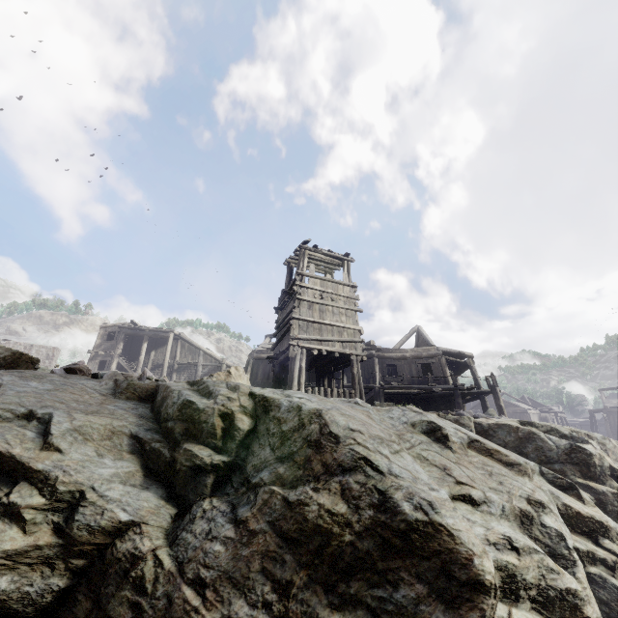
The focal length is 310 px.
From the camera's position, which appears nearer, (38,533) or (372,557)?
(372,557)

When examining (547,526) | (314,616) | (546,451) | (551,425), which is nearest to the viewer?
(314,616)

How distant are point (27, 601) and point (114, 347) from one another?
30.2 m

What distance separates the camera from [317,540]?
3344mm

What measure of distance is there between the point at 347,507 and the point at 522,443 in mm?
8049

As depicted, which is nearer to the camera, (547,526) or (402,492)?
(402,492)

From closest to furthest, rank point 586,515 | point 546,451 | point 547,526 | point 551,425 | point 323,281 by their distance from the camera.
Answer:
point 547,526 < point 586,515 < point 546,451 < point 551,425 < point 323,281

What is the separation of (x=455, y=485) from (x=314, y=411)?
260 cm

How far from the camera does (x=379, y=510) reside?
3408 mm

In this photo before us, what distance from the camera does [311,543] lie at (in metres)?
3.35

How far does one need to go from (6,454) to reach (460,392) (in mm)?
20249

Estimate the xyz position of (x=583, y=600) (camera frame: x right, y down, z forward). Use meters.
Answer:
(3.82, 4.05, 4.30)

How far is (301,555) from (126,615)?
2004mm

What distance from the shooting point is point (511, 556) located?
4098 mm

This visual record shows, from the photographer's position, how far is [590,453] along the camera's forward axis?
8492mm

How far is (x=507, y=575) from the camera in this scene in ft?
13.1

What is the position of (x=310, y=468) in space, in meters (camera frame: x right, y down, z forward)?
(0.02, 2.07, 4.00)

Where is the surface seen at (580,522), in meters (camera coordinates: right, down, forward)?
(5.21, 4.10, 5.92)

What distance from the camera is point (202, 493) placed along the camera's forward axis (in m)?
4.31

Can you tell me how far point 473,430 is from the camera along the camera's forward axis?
28.8 ft

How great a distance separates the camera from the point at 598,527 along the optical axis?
5977 mm

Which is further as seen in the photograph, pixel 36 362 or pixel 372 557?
pixel 36 362

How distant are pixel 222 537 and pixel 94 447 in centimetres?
246
